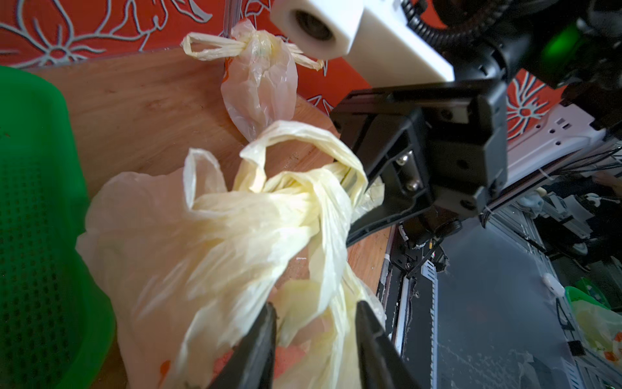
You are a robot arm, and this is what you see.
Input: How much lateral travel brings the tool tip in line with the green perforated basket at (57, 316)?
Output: 26.5 cm left
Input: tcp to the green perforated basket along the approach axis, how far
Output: 8.2 cm
